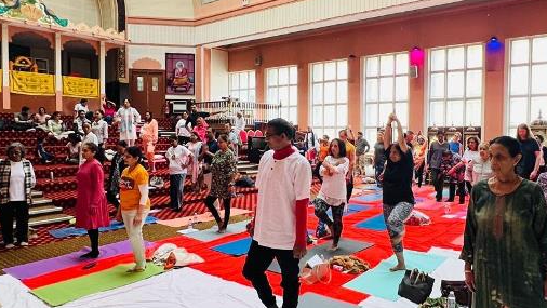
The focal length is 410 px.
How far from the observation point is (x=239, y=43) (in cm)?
1973

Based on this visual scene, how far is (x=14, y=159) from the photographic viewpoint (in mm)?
6399

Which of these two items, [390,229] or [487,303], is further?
[390,229]

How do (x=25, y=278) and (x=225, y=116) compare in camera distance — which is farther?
(x=225, y=116)

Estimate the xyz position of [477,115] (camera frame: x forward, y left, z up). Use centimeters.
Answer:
(1311, -679, 130)

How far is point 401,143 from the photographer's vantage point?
4492 mm

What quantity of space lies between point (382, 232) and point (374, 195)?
4230mm

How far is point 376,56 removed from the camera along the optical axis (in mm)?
15463

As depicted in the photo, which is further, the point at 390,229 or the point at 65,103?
the point at 65,103

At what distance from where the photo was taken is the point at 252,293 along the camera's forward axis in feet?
14.4

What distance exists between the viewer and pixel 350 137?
36.3 ft

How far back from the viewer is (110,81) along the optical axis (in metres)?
20.7

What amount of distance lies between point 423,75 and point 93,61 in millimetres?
16579

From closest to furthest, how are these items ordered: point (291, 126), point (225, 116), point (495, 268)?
point (495, 268) < point (291, 126) < point (225, 116)

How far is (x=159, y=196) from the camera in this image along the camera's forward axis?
1069cm

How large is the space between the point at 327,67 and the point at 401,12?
166 inches

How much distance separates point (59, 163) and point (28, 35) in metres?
9.53

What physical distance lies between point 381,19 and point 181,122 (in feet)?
26.8

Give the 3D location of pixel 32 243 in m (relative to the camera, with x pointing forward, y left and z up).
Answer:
(6.78, 3.66, -1.37)

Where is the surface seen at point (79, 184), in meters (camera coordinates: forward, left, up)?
(5.61, 2.47, -0.38)

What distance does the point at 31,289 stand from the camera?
4822 mm

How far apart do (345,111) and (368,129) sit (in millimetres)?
1223

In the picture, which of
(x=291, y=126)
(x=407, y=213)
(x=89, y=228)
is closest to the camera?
(x=291, y=126)
